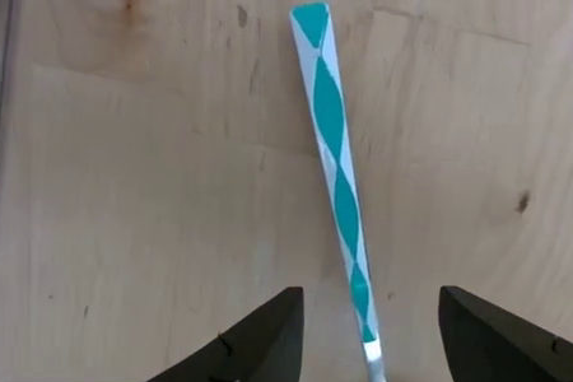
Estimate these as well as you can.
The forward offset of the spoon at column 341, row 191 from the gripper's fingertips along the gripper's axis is 2 cm.
